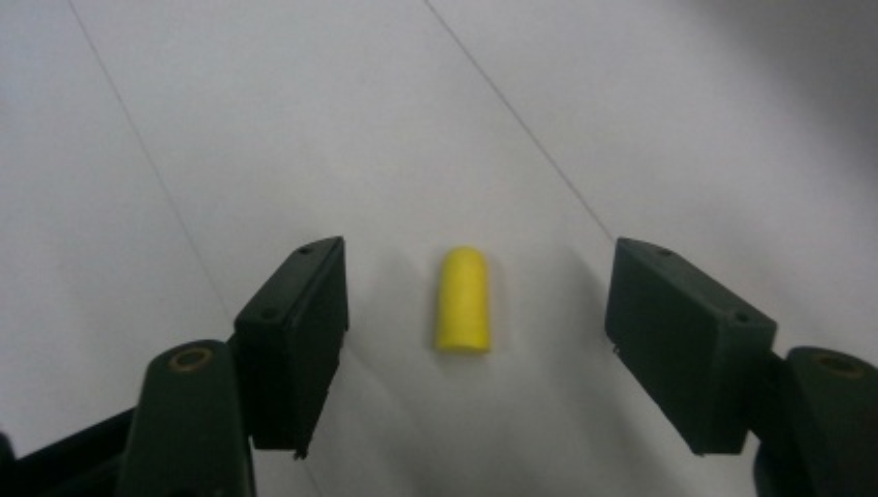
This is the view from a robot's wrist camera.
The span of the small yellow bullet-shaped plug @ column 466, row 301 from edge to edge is 0.012 m.
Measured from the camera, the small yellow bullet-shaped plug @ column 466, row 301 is 0.101 m away.
